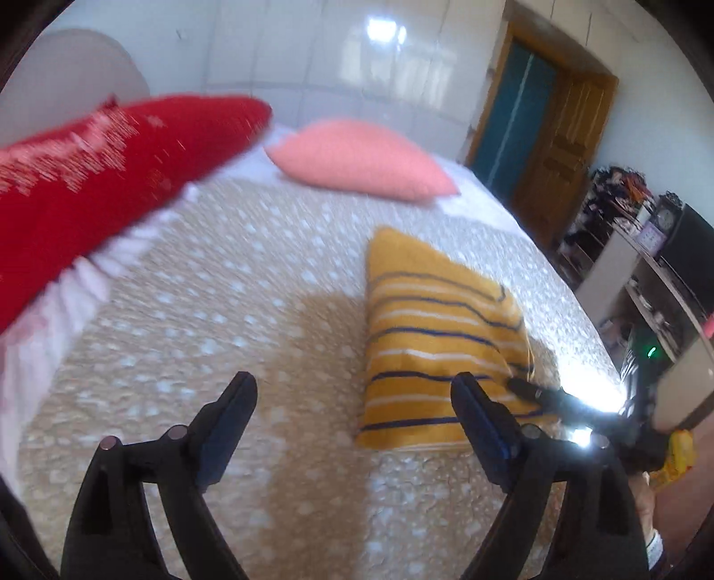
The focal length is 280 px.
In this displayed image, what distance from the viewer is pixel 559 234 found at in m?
2.03

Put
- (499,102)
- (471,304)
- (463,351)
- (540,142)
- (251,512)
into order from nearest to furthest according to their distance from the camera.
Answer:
(251,512) < (463,351) < (471,304) < (499,102) < (540,142)

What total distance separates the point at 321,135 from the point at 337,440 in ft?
1.86

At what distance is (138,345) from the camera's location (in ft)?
0.73

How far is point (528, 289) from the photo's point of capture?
43.0 cm

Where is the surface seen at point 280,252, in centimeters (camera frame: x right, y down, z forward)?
(-10.7, -6.7, 38.6)

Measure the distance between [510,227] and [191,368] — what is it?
777mm

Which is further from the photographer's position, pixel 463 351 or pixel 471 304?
pixel 471 304

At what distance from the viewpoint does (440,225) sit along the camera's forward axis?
1.770 ft

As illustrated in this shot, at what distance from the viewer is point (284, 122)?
5.848 feet

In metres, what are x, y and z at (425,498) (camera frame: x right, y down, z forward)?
(0.058, 0.162, 0.174)

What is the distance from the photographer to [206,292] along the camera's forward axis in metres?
0.30

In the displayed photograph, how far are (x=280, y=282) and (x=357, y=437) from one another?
0.21 m

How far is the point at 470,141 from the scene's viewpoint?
1790 mm

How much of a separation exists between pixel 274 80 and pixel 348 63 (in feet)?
1.90

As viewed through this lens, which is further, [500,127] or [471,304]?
[500,127]

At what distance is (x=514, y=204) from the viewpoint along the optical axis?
2.85 m

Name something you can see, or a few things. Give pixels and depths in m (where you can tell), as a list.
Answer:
- beige patterned bedspread [222,312]: 0.286 m
- pink pillow [361,156]: 0.519 m
- red pillow [89,178]
- wooden door [557,133]: 1.967 m
